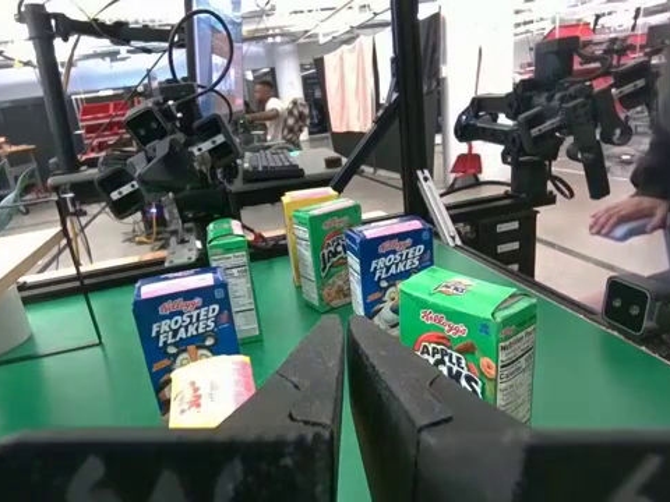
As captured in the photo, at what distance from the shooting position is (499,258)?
86.7cm

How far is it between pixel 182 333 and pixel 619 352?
37.9cm

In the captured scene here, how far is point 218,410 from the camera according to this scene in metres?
0.181

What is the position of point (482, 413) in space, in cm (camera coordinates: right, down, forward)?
(2.0, 2.2, 6.2)

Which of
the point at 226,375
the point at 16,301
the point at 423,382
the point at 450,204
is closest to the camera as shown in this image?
the point at 423,382

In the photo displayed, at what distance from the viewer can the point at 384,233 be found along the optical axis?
1.330ft

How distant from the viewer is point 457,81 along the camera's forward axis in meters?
3.909

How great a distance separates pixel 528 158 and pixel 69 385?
2.647ft

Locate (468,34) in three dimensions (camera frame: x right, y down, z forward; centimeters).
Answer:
(107.6, -176.5, 375.8)

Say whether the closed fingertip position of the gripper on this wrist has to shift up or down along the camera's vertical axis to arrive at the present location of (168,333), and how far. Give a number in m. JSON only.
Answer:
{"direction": "down", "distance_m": 0.042}

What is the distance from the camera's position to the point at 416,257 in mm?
419

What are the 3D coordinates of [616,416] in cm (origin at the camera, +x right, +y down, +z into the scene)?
(20.5, 12.1, 34.3)

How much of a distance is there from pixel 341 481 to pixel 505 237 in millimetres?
667

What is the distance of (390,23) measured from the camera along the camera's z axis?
723mm

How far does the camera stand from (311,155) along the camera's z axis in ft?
4.641

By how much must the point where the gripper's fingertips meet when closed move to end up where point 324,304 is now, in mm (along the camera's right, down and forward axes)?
(-16, 44, 428)

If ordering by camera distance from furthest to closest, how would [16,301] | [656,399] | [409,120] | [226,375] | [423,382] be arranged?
[409,120], [16,301], [656,399], [226,375], [423,382]

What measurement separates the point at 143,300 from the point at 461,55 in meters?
4.069

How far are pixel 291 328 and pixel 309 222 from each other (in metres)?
0.121

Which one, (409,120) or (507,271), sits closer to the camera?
(507,271)

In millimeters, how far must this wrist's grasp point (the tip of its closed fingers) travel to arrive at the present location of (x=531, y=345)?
185

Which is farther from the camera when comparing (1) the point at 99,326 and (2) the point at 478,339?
(1) the point at 99,326

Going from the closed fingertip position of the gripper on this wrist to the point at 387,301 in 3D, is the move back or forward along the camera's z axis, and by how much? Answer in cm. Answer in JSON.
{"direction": "forward", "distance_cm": 31.1}

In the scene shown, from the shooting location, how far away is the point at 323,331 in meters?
0.095

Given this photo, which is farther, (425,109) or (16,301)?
(425,109)

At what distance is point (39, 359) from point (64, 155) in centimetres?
76.0

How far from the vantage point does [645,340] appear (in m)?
0.424
